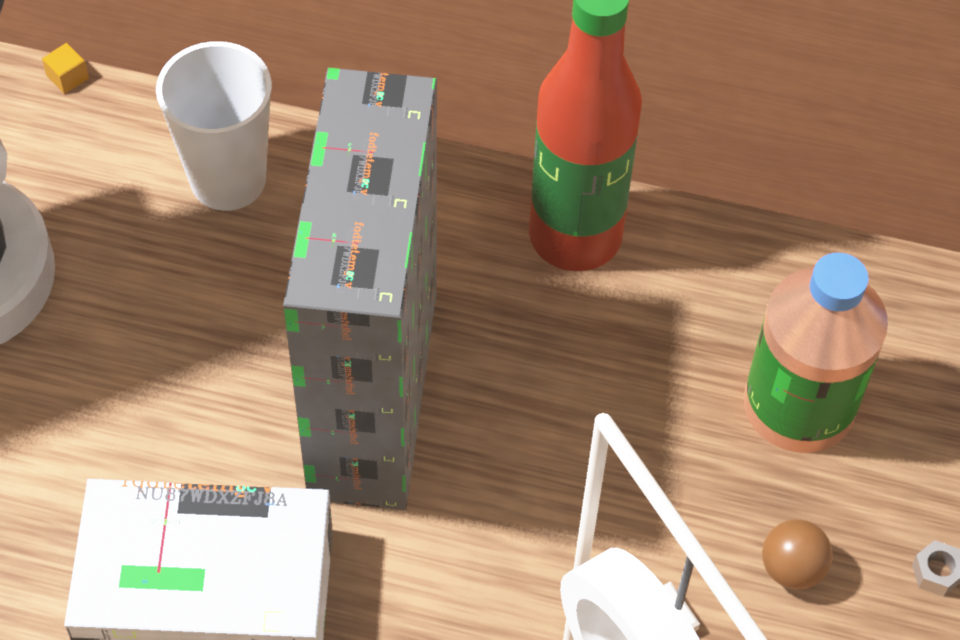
Estimate the camera's range to the ball at (797, 554). (in inches) No need to be exact.
44in

What's the z-distance of the bottle at (815, 355) from the camera, in inches? No need to be exact.
44in

Depth reading at pixel (141, 282), in inches? No need to be exact.
50in

What is the distance between the box at (365, 285) and the bottle at (815, 355), measured point to point, in inches? No need to be exact.
11in

Give the depth of the box at (365, 285) relative to the camera. (in inches) No need to be exact.
39in

At what distance from the camera does pixel (417, 177) appear, in inches? No need to be exact.
41in

